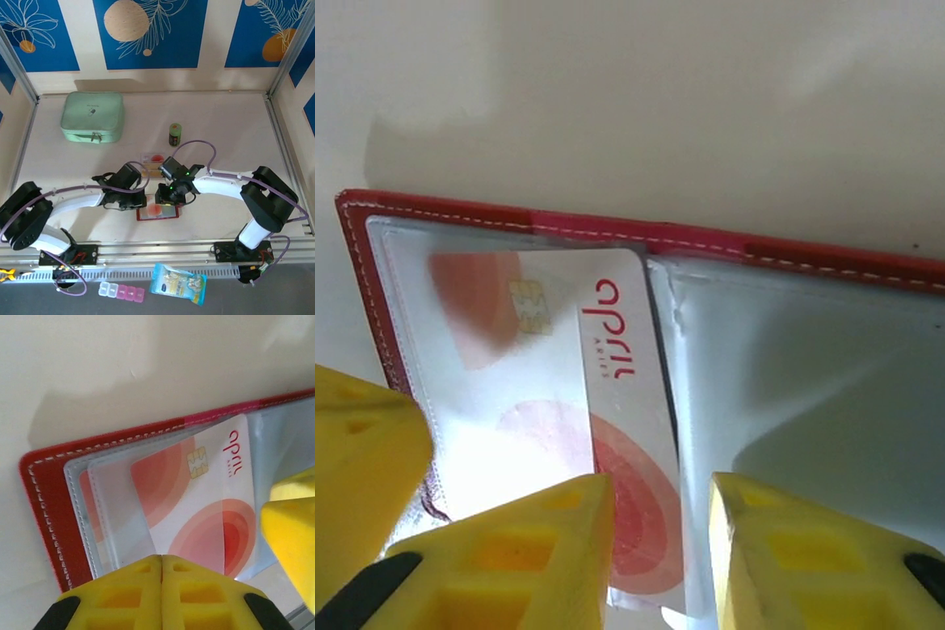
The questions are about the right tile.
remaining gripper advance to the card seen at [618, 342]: 14 millimeters
